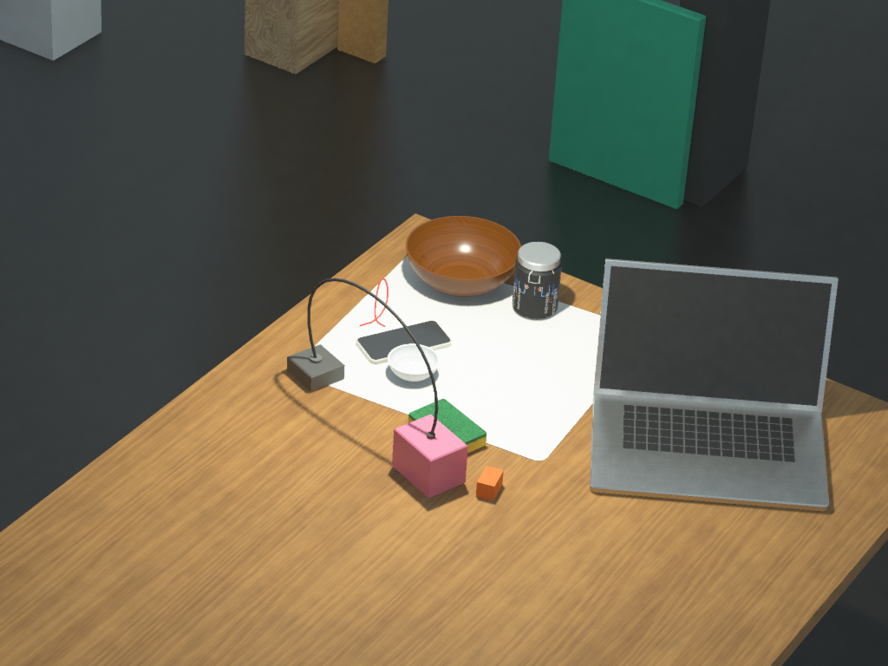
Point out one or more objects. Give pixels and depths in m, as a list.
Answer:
- block [489, 483]: 3.949 m
- laptop [712, 385]: 4.158 m

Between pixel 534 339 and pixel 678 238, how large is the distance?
1.91 metres

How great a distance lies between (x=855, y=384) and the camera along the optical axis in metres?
5.72

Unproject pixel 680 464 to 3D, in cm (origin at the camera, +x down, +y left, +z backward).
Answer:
(20.0, -36.0, -403.4)

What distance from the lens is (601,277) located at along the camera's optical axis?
6012 mm

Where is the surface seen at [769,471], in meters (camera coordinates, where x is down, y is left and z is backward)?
(0.210, -0.495, -4.032)

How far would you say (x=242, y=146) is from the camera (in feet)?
20.97

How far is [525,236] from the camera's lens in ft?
20.13

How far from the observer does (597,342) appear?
4.15 meters

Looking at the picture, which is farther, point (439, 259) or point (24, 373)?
point (24, 373)

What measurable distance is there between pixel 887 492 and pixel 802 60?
303.1 cm

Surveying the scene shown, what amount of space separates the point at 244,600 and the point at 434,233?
3.091ft

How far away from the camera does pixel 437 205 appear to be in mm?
6222

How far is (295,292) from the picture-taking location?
19.347 ft

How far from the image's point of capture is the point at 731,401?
13.668 feet

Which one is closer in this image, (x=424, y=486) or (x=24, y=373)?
(x=424, y=486)

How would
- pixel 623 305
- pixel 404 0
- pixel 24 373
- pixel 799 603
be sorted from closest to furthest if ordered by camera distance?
pixel 799 603 < pixel 623 305 < pixel 24 373 < pixel 404 0

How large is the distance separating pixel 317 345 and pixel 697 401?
0.61m
